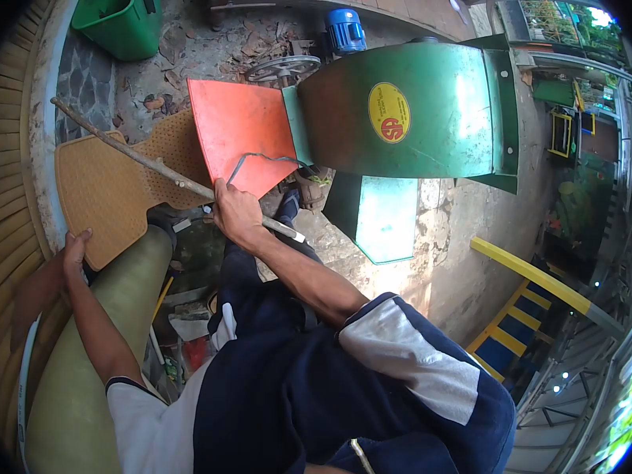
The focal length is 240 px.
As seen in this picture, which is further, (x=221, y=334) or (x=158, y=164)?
(x=221, y=334)

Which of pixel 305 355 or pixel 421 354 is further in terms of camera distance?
pixel 305 355

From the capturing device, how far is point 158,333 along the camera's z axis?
3.611 feet

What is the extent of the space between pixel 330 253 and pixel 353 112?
1350 mm

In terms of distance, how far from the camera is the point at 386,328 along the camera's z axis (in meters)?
0.311

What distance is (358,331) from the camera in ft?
1.067

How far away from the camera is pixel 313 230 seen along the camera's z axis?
1536 millimetres

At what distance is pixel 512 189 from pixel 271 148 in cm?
49.1

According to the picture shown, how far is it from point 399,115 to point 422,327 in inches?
11.54

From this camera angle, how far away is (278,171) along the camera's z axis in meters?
0.541

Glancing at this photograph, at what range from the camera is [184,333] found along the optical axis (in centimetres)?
106.4

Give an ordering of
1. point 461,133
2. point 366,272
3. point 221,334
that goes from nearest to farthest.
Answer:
point 461,133 < point 221,334 < point 366,272

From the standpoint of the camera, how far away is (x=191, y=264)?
50.82 inches

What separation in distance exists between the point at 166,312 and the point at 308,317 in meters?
1.082

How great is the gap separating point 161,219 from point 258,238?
102.8cm

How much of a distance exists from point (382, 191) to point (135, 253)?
0.818 meters

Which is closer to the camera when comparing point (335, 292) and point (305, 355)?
point (305, 355)

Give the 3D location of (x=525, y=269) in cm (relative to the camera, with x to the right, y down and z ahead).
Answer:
(212.1, 31.2, 176.1)

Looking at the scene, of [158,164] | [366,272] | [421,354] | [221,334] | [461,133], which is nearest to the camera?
[421,354]

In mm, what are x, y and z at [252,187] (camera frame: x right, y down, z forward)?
(-140, -110, 517)

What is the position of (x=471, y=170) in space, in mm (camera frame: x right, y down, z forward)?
(234, -102, 302)

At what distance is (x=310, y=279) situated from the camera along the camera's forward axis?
0.414 metres

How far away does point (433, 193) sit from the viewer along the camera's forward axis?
1.864 m
